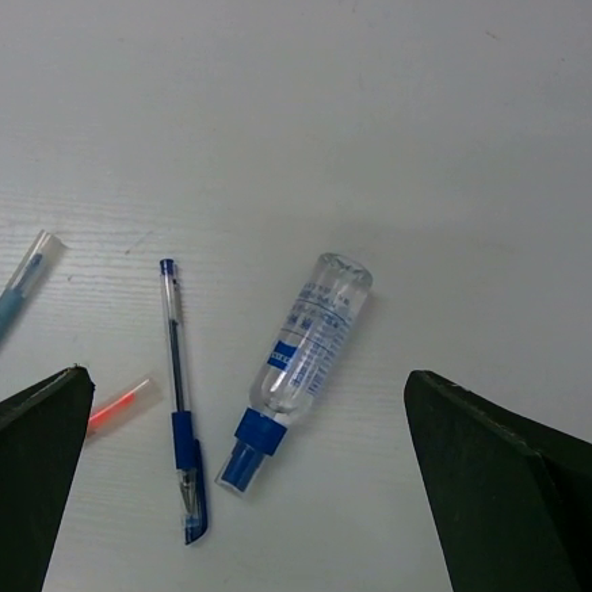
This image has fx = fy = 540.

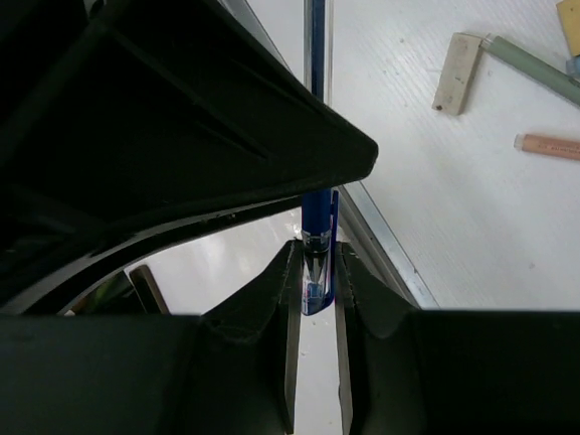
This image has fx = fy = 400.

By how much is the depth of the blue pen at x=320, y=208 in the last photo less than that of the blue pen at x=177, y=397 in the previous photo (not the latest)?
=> 14.6 centimetres
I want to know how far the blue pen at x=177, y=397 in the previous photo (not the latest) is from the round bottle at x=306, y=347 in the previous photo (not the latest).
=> ~7.3 centimetres
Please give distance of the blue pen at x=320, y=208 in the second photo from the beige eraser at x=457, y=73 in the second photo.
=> ~19.1 centimetres
